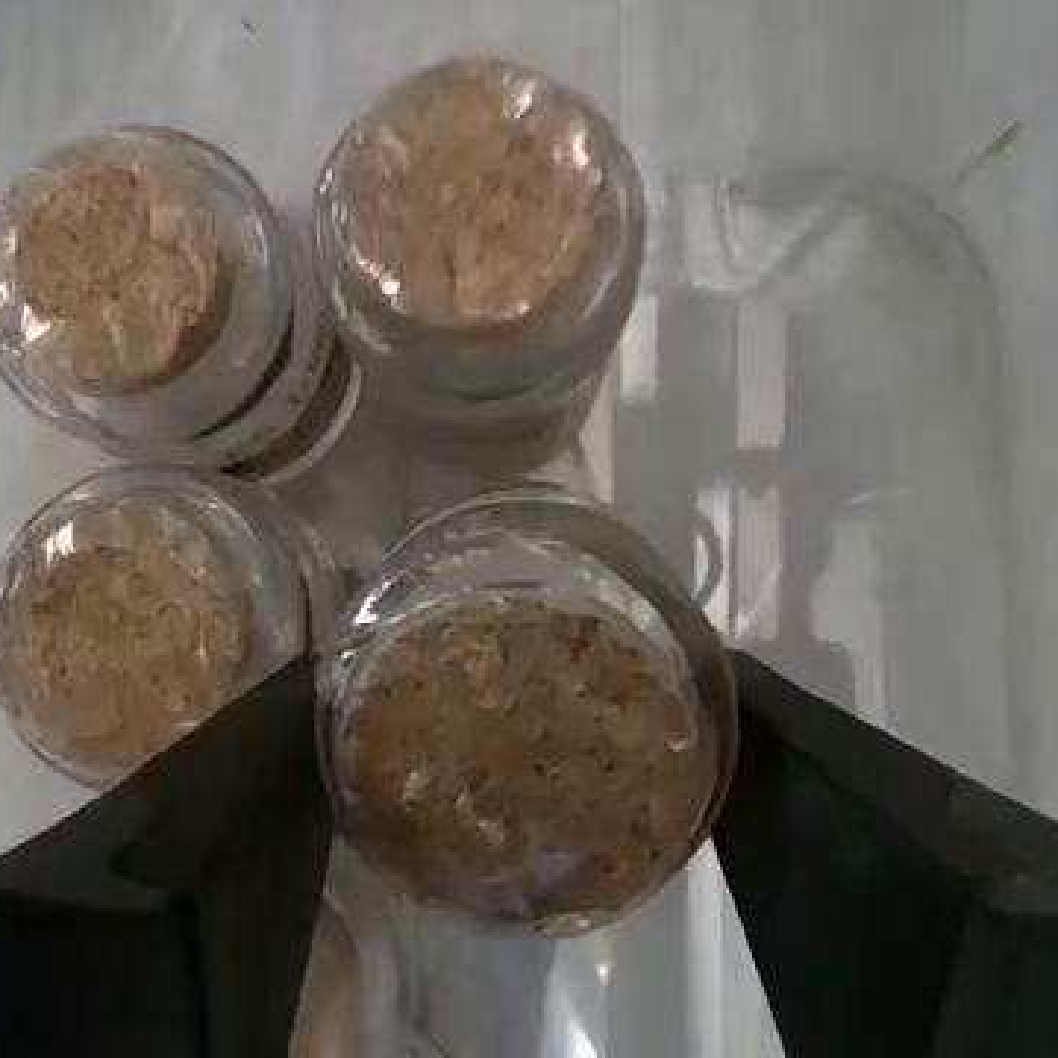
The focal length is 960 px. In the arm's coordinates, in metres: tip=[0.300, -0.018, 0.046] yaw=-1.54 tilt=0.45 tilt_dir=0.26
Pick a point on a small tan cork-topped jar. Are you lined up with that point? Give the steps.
Small tan cork-topped jar: pixel (515, 721)
Going straight down, the gripper lands at: (523, 703)
Gap right in the image ≈ 0.000 m
Gap up in the image ≈ 0.001 m
Image right, in the arm's axes = (cos(yaw), sin(yaw)) = (cos(-1.54), sin(-1.54)) = (0.031, -1.000)
Image up, in the arm's axes = (-sin(yaw), cos(yaw)) = (1.000, 0.031)
Move = gap right × image right + gap up × image up = 0.000 × (0.031, -1.000) + 0.001 × (1.000, 0.031) = (0.001, 0.000) m
Goal = tip + move = (0.300, -0.018) + (0.001, 0.000) = (0.301, -0.018) m
Distance to move = √(0.001² + 0.000²) = 0.001 m
Lined up (within 0.02 m)? 0.001 < 0.02, so yes
